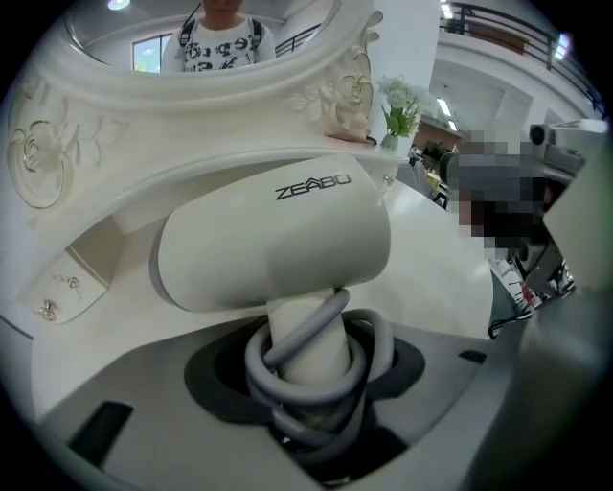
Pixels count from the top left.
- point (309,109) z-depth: 8 inches.
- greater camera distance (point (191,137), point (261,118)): Point (261,118).
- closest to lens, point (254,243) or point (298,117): Point (254,243).
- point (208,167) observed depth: 4 inches.
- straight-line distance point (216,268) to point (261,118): 9 inches.
